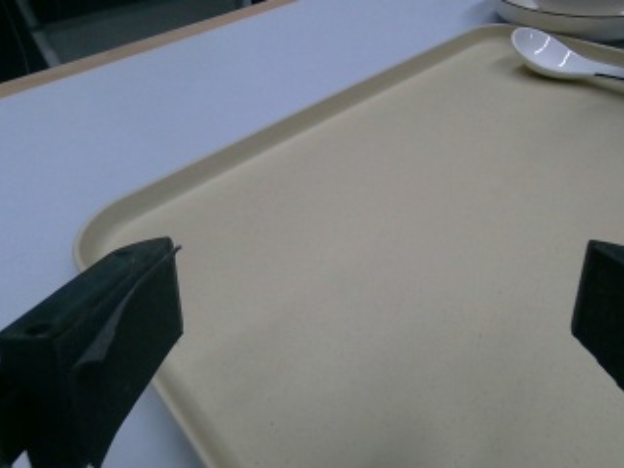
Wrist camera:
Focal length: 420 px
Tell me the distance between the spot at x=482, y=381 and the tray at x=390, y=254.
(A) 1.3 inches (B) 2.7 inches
(B) 2.7 inches
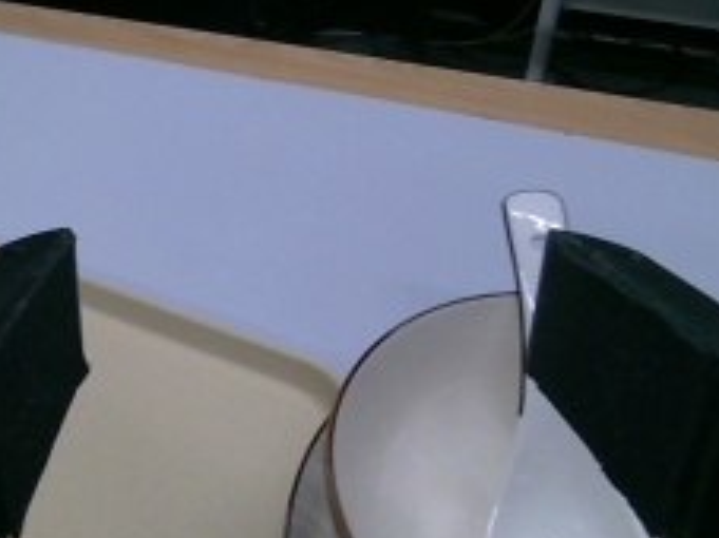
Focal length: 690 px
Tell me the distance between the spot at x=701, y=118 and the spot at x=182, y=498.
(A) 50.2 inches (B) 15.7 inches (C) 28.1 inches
(B) 15.7 inches
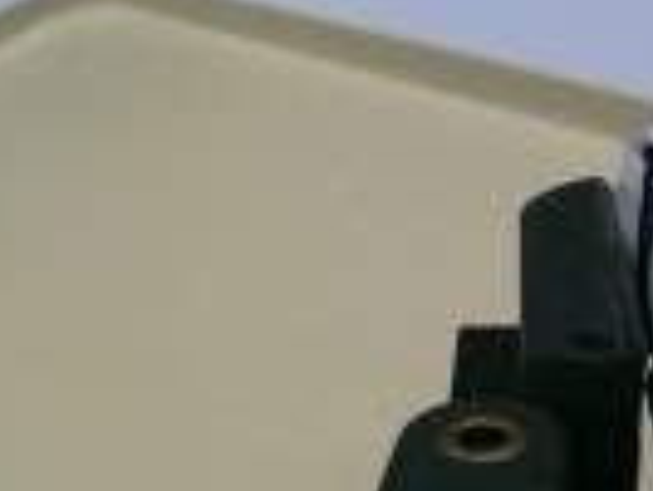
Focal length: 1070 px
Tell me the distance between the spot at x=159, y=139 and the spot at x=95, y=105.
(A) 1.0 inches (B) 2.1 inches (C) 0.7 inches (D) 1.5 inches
(D) 1.5 inches
